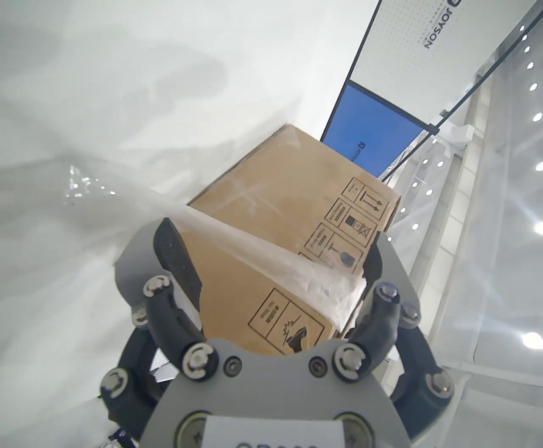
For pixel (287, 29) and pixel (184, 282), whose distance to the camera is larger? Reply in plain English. Pixel (287, 29) is further away.
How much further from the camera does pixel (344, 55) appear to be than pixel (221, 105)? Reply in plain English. About 12.5 centimetres.
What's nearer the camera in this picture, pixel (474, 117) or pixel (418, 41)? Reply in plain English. Pixel (418, 41), by the look of it.
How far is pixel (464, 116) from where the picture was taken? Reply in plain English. The camera is 501.0 centimetres from pixel (464, 116).
